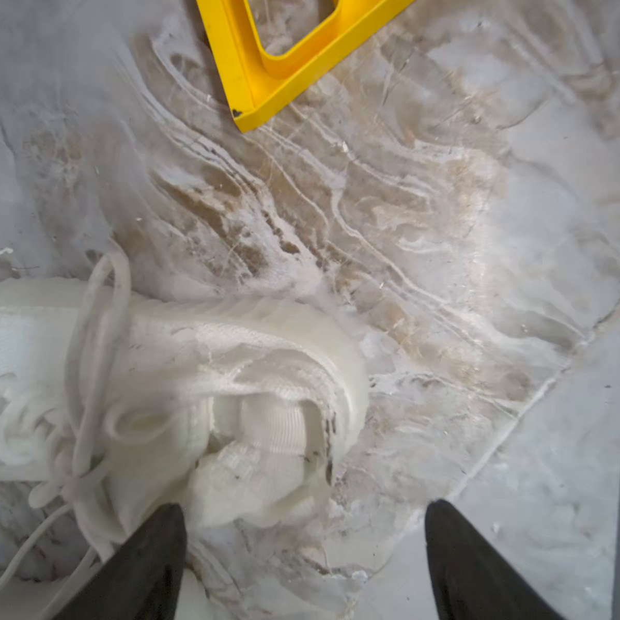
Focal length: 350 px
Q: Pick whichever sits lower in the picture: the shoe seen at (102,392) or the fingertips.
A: the fingertips
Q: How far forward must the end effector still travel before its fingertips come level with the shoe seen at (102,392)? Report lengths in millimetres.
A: 44
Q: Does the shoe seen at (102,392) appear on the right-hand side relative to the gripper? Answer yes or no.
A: no
